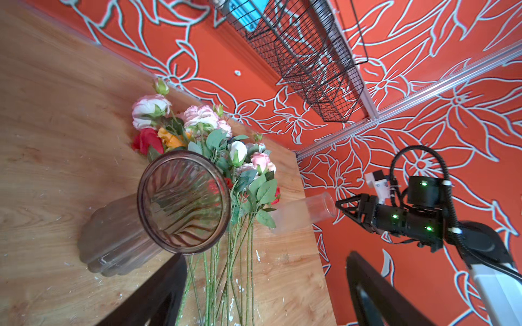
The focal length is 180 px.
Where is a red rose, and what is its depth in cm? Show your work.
Pixel: (147, 138)
Endpoints: (133, 142), (161, 140)
Size in the image = √((161 - 133)² + (142 - 140)²) = 28 px
Physical size ≈ 5.4 cm
Distance = focal length · physical size / size in the image = 180 · 5.4 / 28 = 34.7 cm
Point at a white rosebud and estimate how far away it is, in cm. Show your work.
Pixel: (238, 148)
Endpoints: (238, 141), (238, 166)
Size in the image = 166 - 141 = 25 px
Physical size ≈ 5.9 cm
Distance = focal length · physical size / size in the image = 180 · 5.9 / 25 = 42.5 cm
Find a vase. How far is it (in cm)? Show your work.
Pixel: (194, 196)
Endpoints: (101, 273), (220, 171)
Size in the image = √((220 - 101)² + (273 - 171)²) = 157 px
Physical size ≈ 21.0 cm
Distance = focal length · physical size / size in the image = 180 · 21.0 / 157 = 24.1 cm
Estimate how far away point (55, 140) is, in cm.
28.0
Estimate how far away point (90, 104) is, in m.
0.333
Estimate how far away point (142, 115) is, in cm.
33.6
